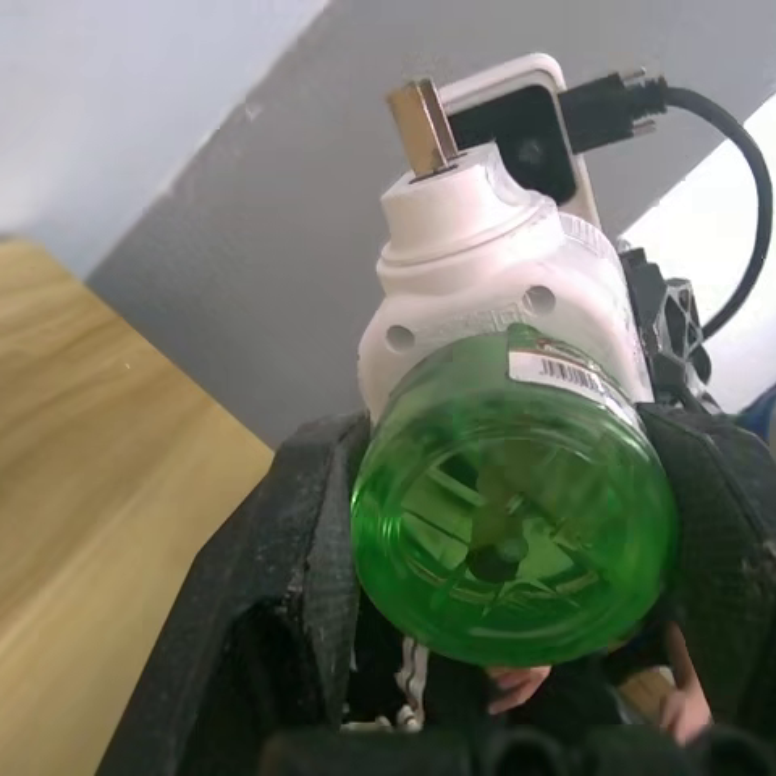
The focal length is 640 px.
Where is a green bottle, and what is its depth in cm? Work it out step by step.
Position in the image: (514, 510)
Opposite edges: (463, 340), (548, 662)
Size in pixels = sqrt((548 - 463)^2 + (662 - 340)^2) = 333 px
True size ≈ 4.6 cm
Depth = focal length * true size / size in pixels = 640 * 4.6 / 333 = 8.8 cm
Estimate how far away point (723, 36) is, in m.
0.623
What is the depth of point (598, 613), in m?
0.085
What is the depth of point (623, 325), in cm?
11.1
